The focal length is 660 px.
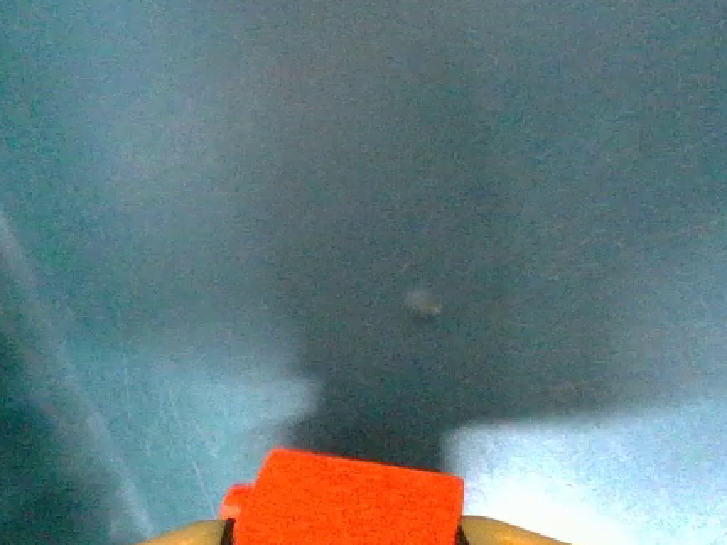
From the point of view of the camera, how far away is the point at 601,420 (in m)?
0.105

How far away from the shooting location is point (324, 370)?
0.360 feet

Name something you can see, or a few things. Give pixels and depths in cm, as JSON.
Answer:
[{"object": "orange-red brick", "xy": [344, 528], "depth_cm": 8.4}]

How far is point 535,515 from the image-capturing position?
0.363 feet

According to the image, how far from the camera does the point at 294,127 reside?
0.102m

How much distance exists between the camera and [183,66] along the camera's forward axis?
102 millimetres

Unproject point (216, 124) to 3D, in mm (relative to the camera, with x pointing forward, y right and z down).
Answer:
(104, -23, -23)

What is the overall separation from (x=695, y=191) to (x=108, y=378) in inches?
3.93

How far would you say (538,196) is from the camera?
9.9 cm

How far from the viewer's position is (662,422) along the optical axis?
0.104 metres

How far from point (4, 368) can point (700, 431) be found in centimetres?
11.4

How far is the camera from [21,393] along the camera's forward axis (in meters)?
0.110

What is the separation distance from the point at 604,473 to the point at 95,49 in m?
0.106

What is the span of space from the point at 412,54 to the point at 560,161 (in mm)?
27

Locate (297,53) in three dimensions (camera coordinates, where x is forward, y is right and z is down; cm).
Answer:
(9.9, -1.0, -3.3)
